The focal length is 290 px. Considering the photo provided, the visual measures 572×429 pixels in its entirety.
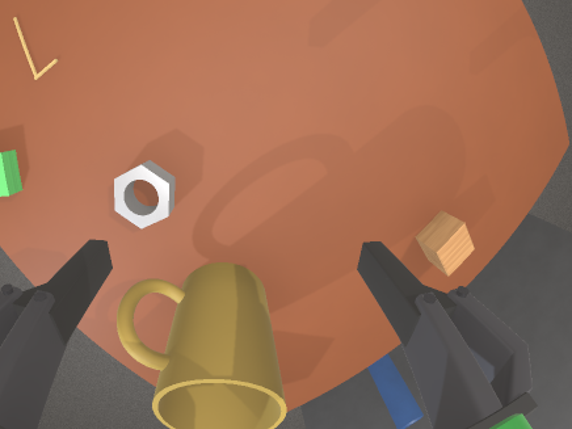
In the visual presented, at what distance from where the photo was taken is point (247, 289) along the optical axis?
7.63 inches

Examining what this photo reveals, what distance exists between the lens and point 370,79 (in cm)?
19.0

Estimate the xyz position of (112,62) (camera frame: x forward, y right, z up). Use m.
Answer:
(0.152, -0.118, 0.104)

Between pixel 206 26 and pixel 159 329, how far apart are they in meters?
0.25

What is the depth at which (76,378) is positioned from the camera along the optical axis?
4.329 feet

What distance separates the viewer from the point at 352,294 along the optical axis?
0.822ft

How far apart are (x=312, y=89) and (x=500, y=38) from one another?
0.22 m

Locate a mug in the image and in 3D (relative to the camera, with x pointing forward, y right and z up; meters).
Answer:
(211, 352), at (0.129, -0.034, -0.069)

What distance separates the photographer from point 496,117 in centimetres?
22.3

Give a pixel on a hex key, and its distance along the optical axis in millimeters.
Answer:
(28, 54), 129 millimeters

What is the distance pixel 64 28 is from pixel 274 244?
0.772 ft

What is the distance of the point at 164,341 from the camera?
0.775 feet

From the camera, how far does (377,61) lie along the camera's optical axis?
18.6 centimetres

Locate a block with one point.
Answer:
[445, 242]

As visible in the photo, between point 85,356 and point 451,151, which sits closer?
point 451,151

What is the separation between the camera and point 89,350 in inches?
49.13

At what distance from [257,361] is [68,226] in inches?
7.05

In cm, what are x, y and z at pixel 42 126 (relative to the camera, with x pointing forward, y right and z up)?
(15.4, -18.3, 6.3)

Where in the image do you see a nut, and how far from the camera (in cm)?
[133,205], 17.8 cm
